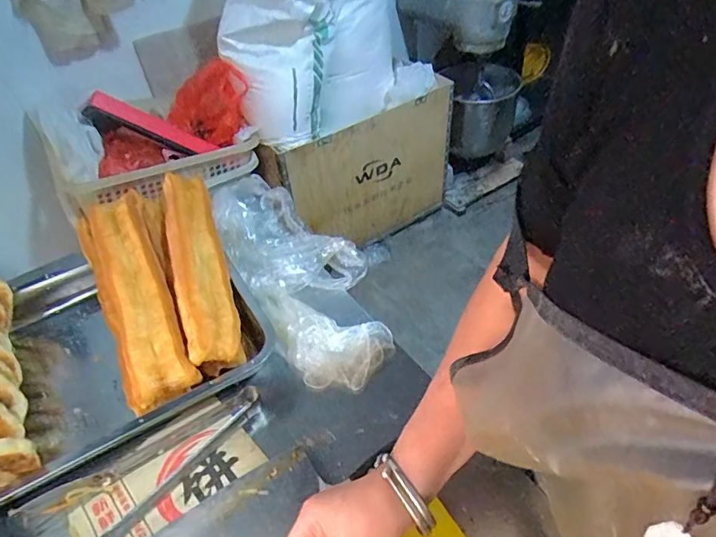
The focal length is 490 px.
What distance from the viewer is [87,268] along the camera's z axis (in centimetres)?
64.5

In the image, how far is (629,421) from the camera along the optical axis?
0.21m

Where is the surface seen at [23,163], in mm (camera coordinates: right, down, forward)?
(-856, -269, 1238)

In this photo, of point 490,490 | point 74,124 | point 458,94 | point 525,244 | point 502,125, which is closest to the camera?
point 525,244

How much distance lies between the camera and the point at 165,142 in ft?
4.12

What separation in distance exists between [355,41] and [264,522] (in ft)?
4.65

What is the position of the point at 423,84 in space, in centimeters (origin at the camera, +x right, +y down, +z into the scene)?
(22.8, -63.7, 168.2)

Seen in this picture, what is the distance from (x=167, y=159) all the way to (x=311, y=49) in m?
0.50

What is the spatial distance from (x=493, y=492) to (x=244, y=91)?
115.0 centimetres

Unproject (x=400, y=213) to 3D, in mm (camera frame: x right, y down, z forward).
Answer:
(160, -208, 1840)

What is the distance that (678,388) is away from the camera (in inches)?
7.49

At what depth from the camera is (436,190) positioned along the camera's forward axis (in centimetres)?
191.7

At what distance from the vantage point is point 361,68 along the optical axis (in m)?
1.56

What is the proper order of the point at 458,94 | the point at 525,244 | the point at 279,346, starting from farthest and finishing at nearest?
the point at 458,94, the point at 279,346, the point at 525,244

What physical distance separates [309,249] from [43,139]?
3.034 feet

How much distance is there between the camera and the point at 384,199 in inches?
68.18

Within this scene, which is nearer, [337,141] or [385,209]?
[337,141]

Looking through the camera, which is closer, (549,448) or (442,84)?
(549,448)

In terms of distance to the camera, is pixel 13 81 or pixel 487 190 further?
pixel 487 190

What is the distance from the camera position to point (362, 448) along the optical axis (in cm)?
47.3

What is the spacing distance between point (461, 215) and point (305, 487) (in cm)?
163.8

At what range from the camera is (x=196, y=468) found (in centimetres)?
47.2

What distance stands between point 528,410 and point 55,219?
152.5cm
